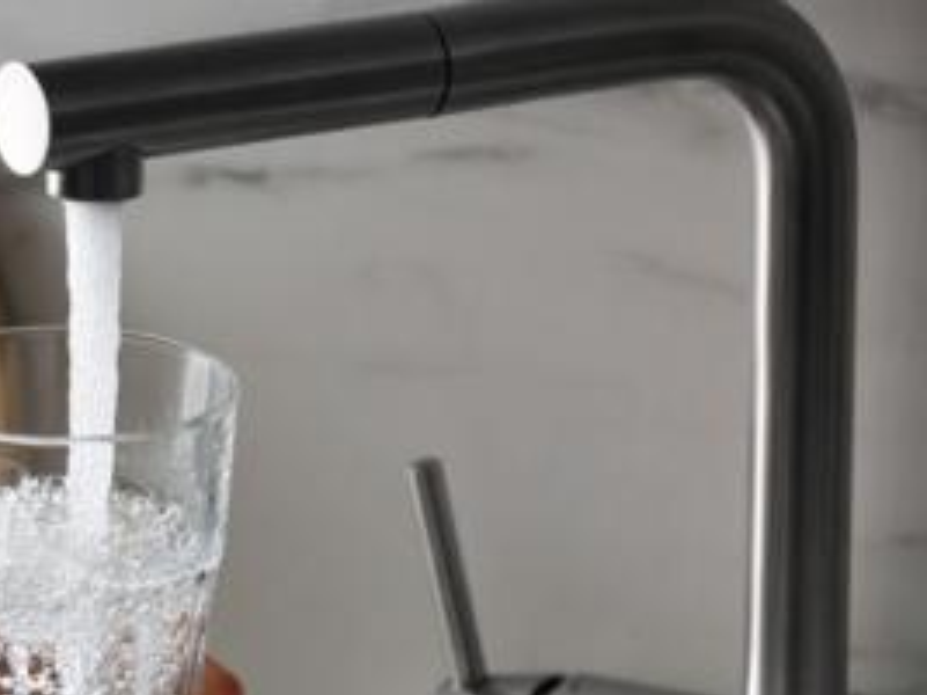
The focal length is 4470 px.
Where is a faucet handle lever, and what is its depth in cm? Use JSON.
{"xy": [449, 568], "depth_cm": 121.1}
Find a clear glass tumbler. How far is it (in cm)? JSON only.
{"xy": [64, 613], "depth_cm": 100.6}
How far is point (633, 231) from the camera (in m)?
1.23
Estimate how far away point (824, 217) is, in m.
1.11
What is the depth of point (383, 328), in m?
1.28
